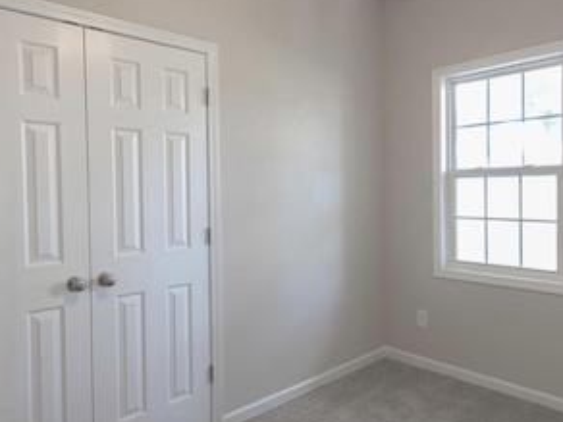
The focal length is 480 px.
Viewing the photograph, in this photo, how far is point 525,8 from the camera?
275 cm

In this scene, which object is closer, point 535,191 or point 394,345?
point 535,191

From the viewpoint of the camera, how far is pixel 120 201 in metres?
2.28

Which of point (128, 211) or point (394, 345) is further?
point (394, 345)

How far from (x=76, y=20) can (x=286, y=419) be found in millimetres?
2313

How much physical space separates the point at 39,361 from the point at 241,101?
5.30 feet

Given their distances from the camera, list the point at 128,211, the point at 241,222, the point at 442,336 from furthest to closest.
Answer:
the point at 442,336, the point at 241,222, the point at 128,211

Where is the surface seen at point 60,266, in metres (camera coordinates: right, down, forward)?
(-0.93, 0.23, 2.11)

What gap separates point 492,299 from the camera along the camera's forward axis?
119 inches

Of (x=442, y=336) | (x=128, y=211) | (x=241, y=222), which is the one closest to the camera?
(x=128, y=211)

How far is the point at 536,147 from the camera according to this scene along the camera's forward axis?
2858 mm

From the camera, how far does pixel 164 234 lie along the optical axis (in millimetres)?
2440

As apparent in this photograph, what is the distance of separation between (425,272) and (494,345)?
25.8 inches

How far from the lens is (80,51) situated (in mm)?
2133

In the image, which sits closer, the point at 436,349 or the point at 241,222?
the point at 241,222

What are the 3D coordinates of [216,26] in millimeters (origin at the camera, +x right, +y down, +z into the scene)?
(-339, -1005, 2608)

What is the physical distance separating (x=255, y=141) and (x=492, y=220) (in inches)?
64.5

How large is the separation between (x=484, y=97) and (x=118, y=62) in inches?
89.4

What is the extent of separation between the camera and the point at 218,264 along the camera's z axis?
2.65 meters

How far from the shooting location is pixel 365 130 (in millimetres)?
3496

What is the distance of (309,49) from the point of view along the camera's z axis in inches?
121

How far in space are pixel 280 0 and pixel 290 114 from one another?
0.68 m

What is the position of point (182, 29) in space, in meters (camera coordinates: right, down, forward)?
(-0.50, -0.93, 2.47)
